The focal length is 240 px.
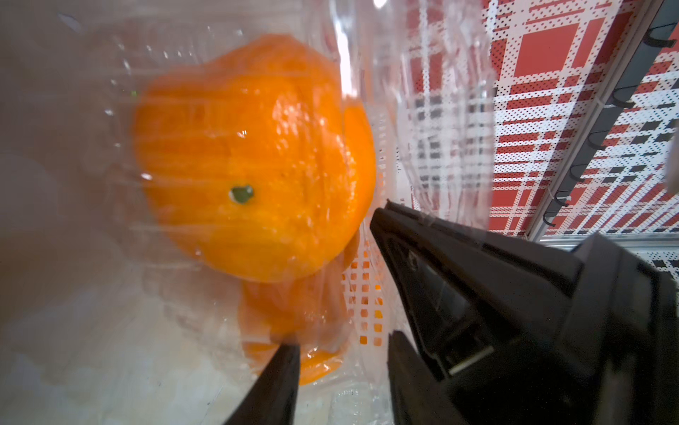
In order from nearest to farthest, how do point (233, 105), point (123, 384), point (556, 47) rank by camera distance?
point (233, 105) → point (123, 384) → point (556, 47)

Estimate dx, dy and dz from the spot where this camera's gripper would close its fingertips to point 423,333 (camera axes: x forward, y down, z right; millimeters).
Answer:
(15, 3, 37)

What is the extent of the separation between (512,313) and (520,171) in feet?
2.09

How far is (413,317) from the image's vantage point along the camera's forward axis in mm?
113

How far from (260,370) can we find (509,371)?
0.349ft

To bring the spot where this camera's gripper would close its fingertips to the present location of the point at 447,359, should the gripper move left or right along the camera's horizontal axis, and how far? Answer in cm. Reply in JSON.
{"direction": "right", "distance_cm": 4.4}

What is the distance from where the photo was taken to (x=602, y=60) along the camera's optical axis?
0.38m

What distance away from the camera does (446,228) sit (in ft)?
0.35

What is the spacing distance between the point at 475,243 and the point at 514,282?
0.069 ft

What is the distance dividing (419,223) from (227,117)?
0.277 feet

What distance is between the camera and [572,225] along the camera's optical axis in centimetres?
66.7

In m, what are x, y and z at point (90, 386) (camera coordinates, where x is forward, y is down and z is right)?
(0.098, 0.068, -0.104)

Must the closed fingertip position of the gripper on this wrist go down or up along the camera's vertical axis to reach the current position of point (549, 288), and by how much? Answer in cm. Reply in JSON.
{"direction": "up", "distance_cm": 2.7}

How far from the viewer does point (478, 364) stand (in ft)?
0.28

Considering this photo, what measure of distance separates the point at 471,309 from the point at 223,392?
0.543 feet

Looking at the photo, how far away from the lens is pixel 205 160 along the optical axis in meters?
0.07

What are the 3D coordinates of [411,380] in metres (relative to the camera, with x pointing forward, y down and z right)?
(0.069, 0.046, 0.020)

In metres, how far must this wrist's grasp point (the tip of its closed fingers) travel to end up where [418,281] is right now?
0.05

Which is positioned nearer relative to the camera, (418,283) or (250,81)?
(250,81)

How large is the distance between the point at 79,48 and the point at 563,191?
76.1 cm

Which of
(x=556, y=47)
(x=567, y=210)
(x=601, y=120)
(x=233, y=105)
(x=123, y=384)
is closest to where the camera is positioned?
(x=233, y=105)

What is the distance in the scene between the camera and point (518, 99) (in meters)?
0.45

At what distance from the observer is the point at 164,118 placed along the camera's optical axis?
0.06 meters

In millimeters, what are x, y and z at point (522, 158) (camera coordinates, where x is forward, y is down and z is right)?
(545, -111, 411)

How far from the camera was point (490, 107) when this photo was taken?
470mm

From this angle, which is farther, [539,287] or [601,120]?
[601,120]

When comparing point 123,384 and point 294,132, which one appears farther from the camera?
point 123,384
